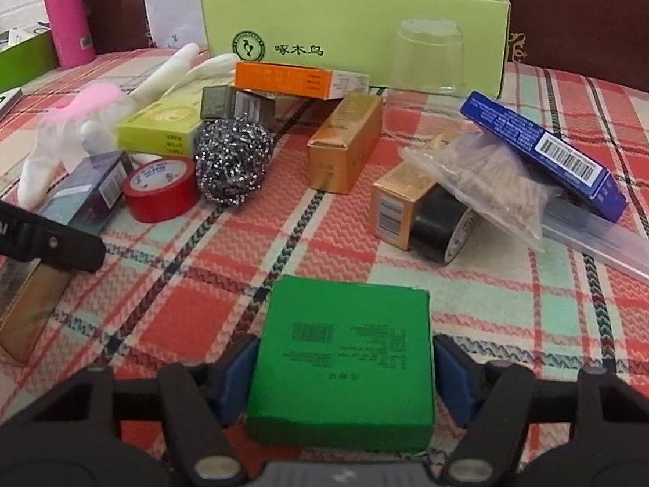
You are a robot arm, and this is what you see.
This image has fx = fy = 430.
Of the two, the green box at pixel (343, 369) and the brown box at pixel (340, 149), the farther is the brown box.
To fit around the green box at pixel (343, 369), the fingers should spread 5.3 cm.
